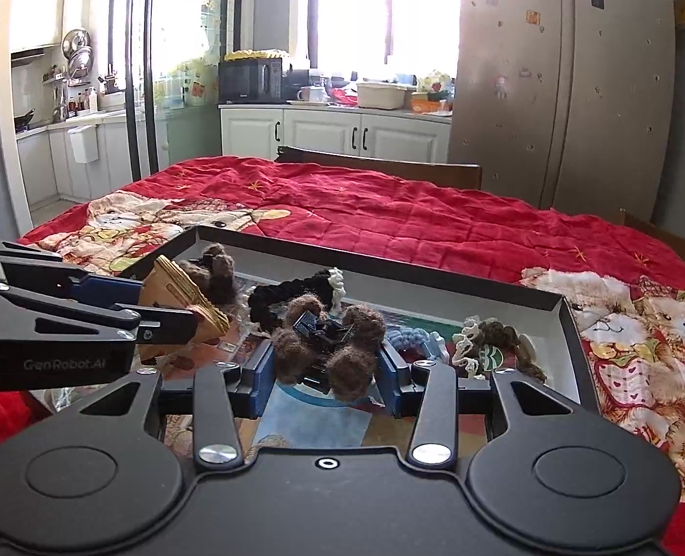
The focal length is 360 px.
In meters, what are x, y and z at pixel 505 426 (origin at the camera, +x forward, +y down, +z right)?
(0.066, 0.031, 0.034)

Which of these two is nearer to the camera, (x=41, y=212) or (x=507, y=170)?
(x=507, y=170)

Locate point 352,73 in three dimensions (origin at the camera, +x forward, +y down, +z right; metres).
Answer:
(1.946, -1.225, 0.069)

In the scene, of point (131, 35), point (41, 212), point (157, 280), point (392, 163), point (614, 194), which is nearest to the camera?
point (157, 280)

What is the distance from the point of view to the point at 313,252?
28.7 centimetres

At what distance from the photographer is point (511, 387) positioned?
0.080 m

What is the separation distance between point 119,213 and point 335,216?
12.08 inches

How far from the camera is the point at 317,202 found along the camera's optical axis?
48.5 centimetres

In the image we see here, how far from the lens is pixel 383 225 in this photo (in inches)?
16.75

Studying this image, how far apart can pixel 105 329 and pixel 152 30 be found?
1980mm

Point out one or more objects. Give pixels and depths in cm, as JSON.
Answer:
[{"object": "brown-and-cream scrunchie", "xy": [495, 341], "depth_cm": 22.6}, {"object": "tray", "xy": [568, 324], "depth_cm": 21.4}, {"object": "blue scrunchie", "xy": [414, 341], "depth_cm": 22.0}]

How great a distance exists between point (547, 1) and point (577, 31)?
0.153 m

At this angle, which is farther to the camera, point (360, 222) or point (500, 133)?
point (500, 133)

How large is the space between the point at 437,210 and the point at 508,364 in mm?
298

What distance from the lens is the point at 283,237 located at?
38.8 centimetres

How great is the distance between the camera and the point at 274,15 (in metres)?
1.883

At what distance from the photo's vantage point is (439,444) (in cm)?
6.2

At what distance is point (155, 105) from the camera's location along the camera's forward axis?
161.9 cm
